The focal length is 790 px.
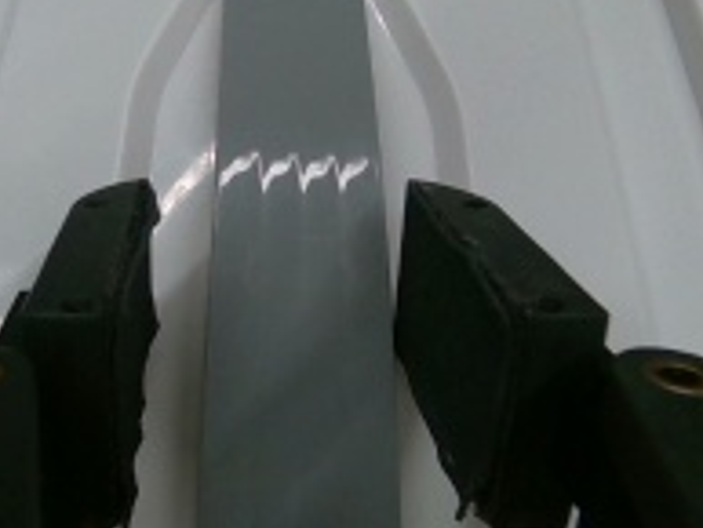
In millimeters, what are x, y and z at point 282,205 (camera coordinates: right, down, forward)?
(-13, -10, 139)

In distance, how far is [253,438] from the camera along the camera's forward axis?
4.22 inches

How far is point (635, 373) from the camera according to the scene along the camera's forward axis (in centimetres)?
7.7

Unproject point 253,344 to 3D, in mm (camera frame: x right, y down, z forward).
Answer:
(-15, 12, 118)

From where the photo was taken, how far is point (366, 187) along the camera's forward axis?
14.3 cm

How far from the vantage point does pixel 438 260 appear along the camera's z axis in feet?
0.316

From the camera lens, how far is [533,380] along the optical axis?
81 millimetres

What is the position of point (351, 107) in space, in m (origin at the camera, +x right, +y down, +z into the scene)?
(0.000, -0.032, 0.160)

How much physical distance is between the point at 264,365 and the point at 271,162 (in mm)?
46

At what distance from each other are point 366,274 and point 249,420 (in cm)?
3.3

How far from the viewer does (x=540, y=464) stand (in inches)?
3.32

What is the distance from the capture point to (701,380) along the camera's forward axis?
3.06 inches

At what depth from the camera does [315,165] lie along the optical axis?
14.7 cm

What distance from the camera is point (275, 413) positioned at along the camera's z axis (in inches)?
4.35
